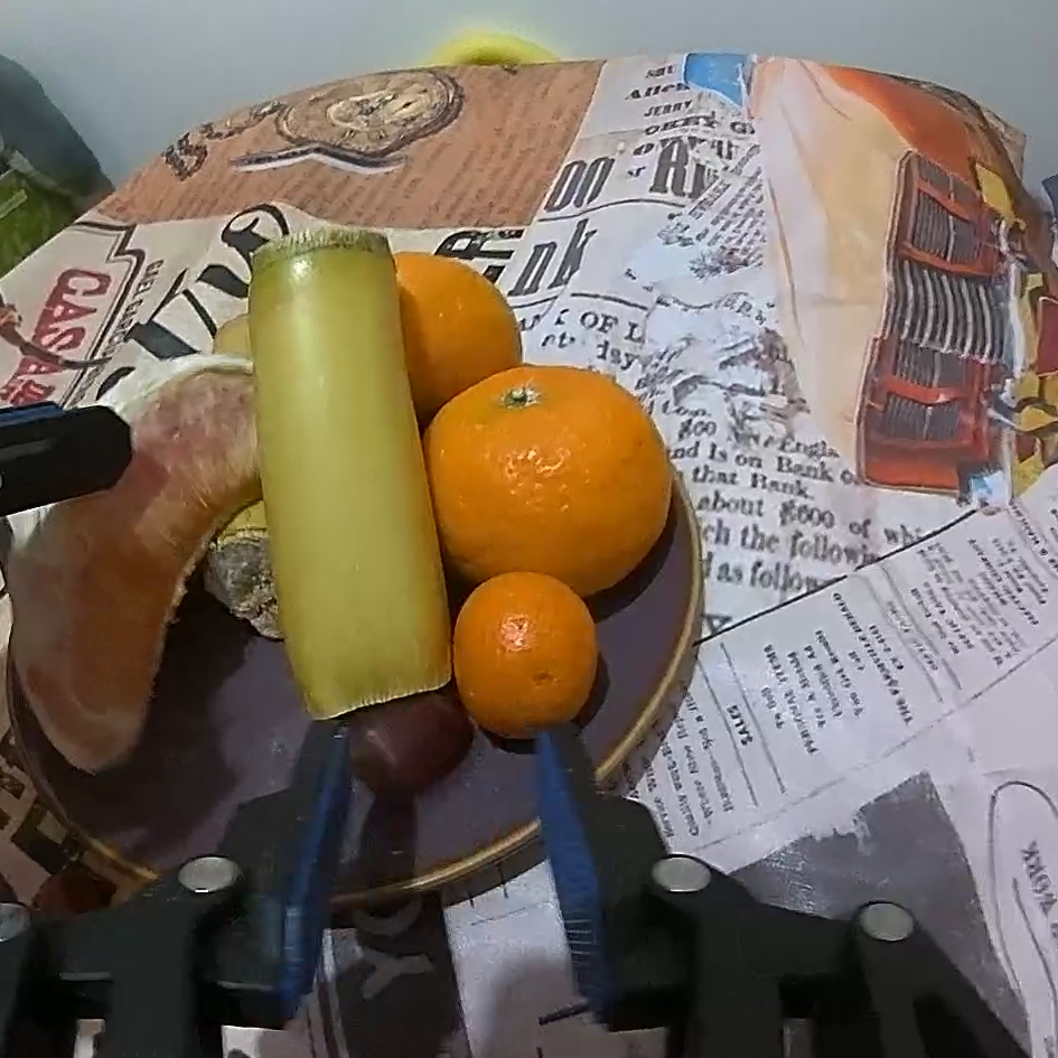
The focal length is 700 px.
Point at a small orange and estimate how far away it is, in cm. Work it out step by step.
Pixel: (522, 646)
Endpoints: (525, 572), (525, 736)
Span in pixels = 736 − 572 = 164 px
Real span ≈ 3.3 cm
Depth = focal length × real span / span in pixels = 700 × 3.3 / 164 = 14.1 cm
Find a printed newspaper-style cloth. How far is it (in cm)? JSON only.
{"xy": [1031, 600], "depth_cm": 13.6}
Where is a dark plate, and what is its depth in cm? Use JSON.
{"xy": [230, 722], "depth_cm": 17.0}
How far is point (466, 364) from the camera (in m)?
0.180
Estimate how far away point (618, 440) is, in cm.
15.0
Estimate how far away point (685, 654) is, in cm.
14.4
